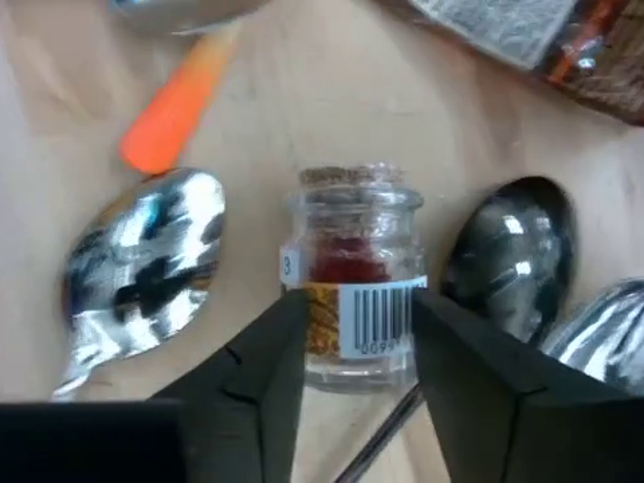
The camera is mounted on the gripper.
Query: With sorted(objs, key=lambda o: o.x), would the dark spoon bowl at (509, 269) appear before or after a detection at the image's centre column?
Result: after
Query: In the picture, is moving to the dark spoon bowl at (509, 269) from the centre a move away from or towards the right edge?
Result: towards
